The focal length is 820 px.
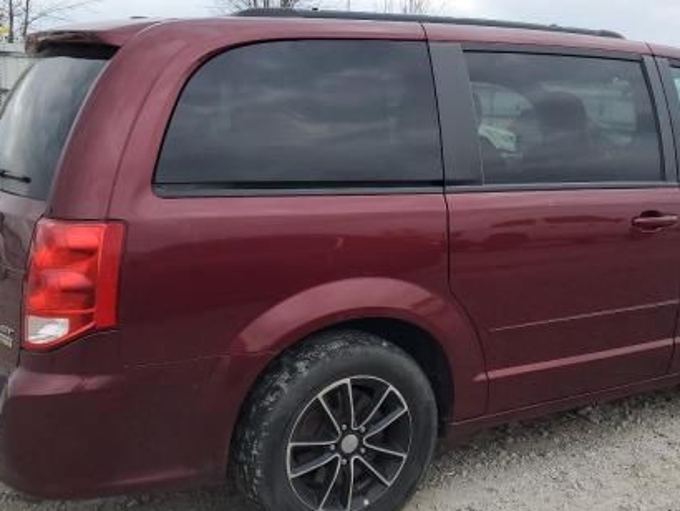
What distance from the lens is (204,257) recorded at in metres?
2.44

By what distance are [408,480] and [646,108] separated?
1850 millimetres

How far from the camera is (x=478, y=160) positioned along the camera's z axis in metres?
2.95

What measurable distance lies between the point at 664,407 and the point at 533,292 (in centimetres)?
148

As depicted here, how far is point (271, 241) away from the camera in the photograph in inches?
99.6

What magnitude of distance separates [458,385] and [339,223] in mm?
806

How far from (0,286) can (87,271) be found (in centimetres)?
41

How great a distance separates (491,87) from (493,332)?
0.92m

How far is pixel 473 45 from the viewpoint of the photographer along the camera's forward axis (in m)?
3.03

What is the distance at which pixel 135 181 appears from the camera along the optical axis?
7.89ft

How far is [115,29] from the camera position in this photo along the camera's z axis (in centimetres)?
265

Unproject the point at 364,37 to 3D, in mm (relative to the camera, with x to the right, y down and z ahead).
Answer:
(85, -749, 2832)

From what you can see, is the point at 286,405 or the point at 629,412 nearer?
the point at 286,405

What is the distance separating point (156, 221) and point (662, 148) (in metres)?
2.18

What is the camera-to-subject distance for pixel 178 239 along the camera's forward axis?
7.90ft

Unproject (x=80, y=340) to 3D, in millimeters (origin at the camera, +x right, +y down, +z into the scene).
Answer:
(-722, 240, 2355)

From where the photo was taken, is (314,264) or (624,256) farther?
(624,256)

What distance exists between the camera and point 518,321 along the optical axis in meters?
3.04

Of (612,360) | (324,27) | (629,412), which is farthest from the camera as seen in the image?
(629,412)

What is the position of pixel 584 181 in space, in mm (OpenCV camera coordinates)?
(968, -294, 3167)

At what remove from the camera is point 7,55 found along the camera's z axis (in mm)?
19063

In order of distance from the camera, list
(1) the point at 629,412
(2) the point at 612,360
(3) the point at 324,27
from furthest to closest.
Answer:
1. (1) the point at 629,412
2. (2) the point at 612,360
3. (3) the point at 324,27
